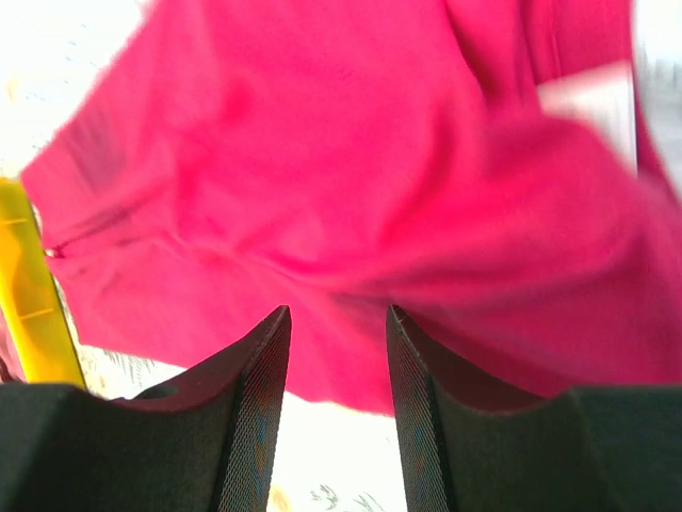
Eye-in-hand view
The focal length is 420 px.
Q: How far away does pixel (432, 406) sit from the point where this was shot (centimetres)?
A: It's roughly 7 centimetres from the lens.
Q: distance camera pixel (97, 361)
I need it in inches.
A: The depth is 21 inches.
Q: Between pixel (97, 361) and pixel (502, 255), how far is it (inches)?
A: 22 inches or so.
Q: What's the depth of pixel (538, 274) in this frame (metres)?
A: That's 0.12 metres.
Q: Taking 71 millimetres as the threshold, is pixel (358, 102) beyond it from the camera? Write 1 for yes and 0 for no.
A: 1
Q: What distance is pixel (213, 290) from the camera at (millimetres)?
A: It's 252 millimetres away.
